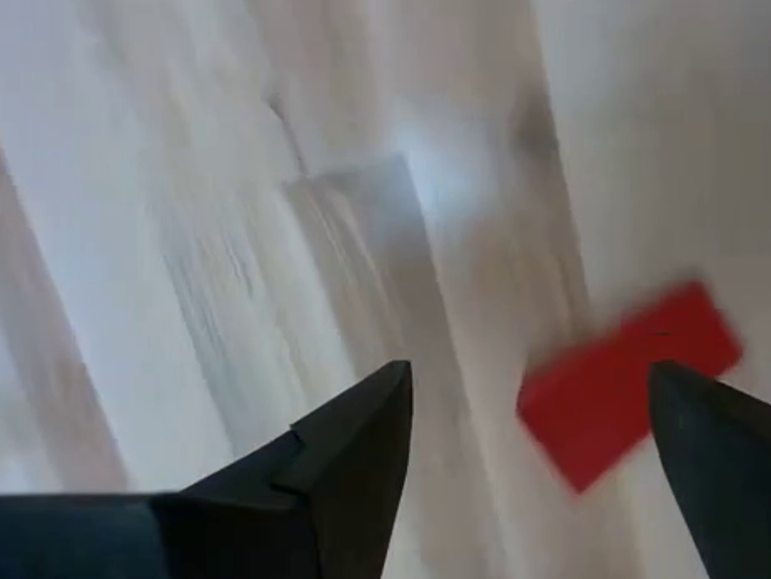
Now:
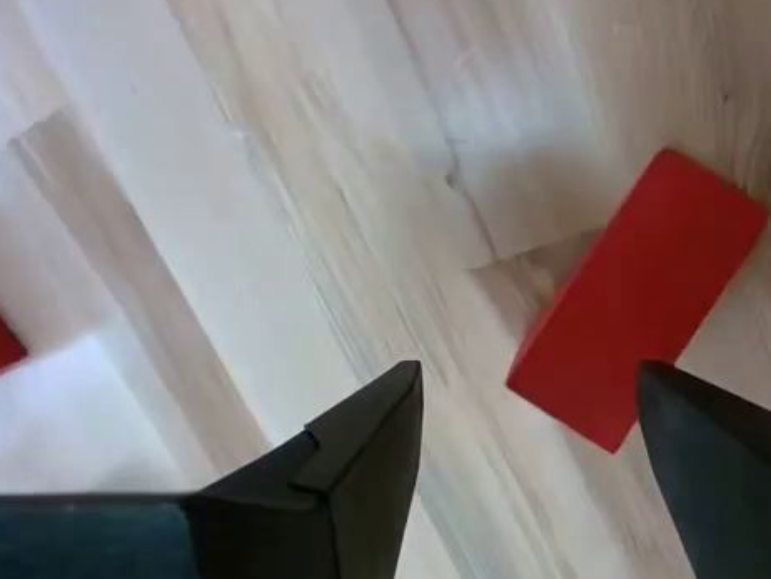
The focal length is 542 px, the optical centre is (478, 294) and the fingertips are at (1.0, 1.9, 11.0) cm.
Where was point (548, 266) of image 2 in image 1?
[346, 192]
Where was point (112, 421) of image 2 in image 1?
out of view
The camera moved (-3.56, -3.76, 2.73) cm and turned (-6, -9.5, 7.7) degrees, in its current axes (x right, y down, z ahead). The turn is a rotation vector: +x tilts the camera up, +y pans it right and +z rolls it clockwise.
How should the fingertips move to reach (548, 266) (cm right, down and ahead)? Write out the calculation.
Match in image 1: (346, 192)
Lens distortion: small
Without the rotation = (346, 192) rotated by (6, 9.5, -7.7) degrees = (420, 148)
Shift in x = 420 − 548 = -128 px
Pixels from centre = 420 − 478 = -58 px
Depth = (focal length × move right − pixels from centre × move ahead) / shift = (542 × (-3.56) − (-58) × 2.73) / (-128) = (-1929.52 − (-158.34)) / (-128) = -1771.18 / (-128) = 13.8 cm
Right of the camera = (x − centre x) × depth / focal length = (548 − 478) × 13.8 / 542 = 1.8 cm
Down from the camera = (y − centre y) × depth / focal length = (266 − 294) × 13.8 / 542 = -0.7 cm
Offset = (right, down, depth) − fingertips = (1.8, -0.7, 13.8) − (1.0, 1.9, 11.0) = (0.8, -2.6, 2.8) cm
Would closing now pinch that exact spot? no
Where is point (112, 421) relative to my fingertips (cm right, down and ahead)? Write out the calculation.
Match in image 1: out of view, so can't triangulate
Depth ≈ 19.5 cm
Right of the camera = (x − centre x) × depth / focal length = (112 − 478) × 19.5 / 542 = -13.2 cm
Down from the camera = (y − centre y) × depth / focal length = (421 − 294) × 19.5 / 542 = 4.6 cm
Offset = (right, down, depth) − fingertips = (-13.2, 4.6, 19.5) − (1.0, 1.9, 11.0) = (-14.2, 2.7, 8.5) cm
Would closing now pinch that exact spot? no
